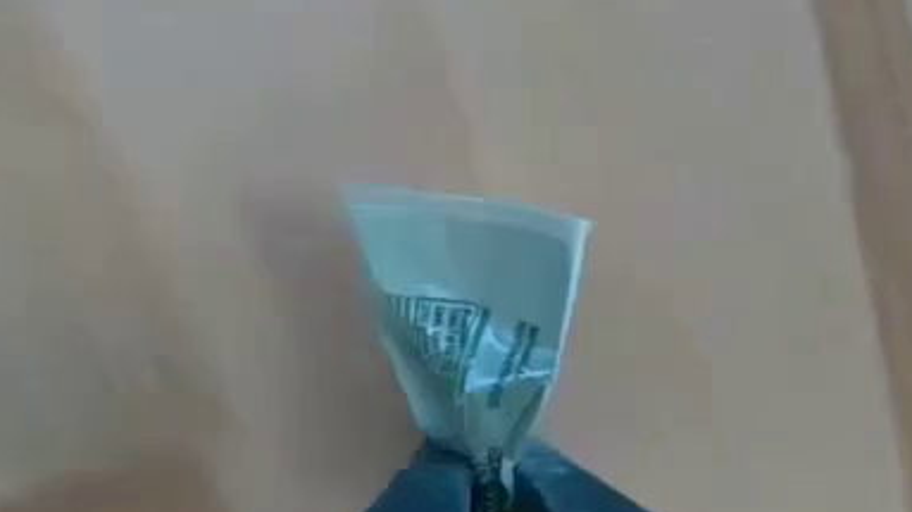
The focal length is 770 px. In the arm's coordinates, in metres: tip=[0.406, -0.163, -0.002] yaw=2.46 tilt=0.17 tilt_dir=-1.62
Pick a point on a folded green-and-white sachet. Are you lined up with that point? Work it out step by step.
Folded green-and-white sachet: pixel (465, 339)
Spot straight below the gripper: (488, 449)
Gap right in the image: about -0.004 m
Gap up in the image: about 0.019 m
Image right, in the arm's axes = (cos(yaw), sin(yaw)) = (cos(2.46), sin(2.46)) = (-0.777, 0.630)
Image up, in the arm's axes = (-sin(yaw), cos(yaw)) = (-0.630, -0.777)
Move = gap right * image right + gap up * image up = -0.004 * (-0.777, 0.630) + 0.019 * (-0.630, -0.777) = (-0.009, -0.017) m
Goal = tip + move = (0.406, -0.163) + (-0.009, -0.017) = (0.397, -0.180) m
Distance to move = sqrt((-0.009)^2 + (-0.017)^2) = 0.019 m
Lined up (within 0.02 m)? 0.019 < 0.02, so yes
